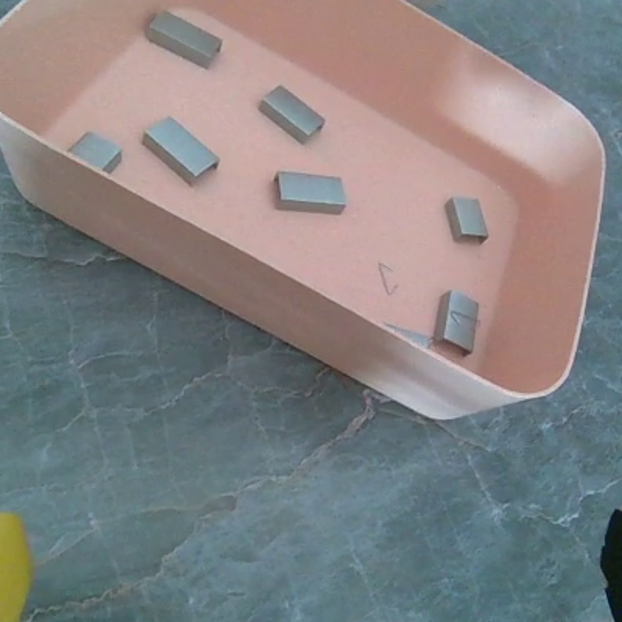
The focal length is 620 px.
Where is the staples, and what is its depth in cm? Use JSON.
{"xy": [311, 192], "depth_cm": 21.6}
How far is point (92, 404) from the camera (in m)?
0.168
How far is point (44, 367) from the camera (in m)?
0.168
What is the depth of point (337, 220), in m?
0.222
